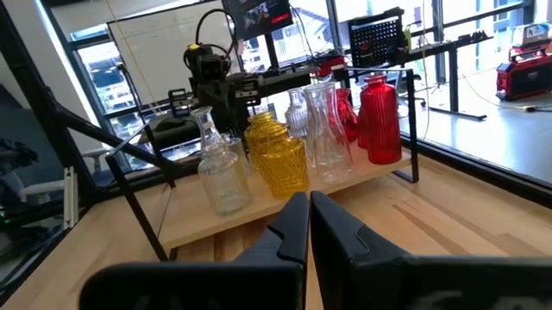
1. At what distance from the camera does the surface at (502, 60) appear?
331.1 cm
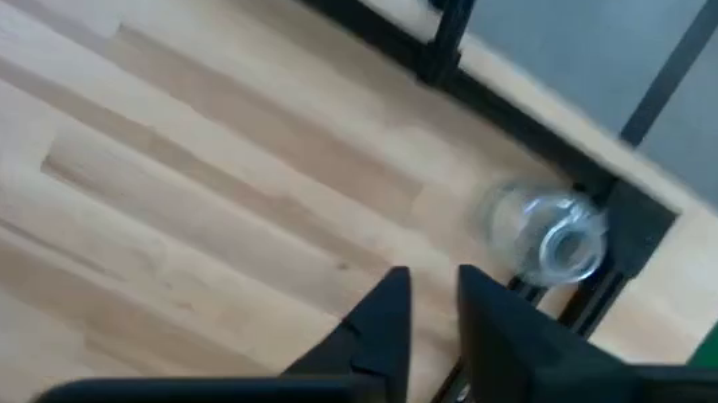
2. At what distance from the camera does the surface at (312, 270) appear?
33.2 cm
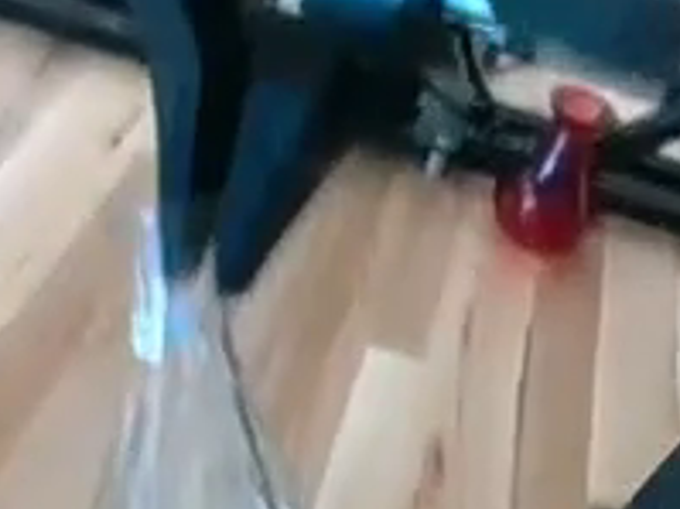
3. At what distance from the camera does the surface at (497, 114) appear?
80.9 cm
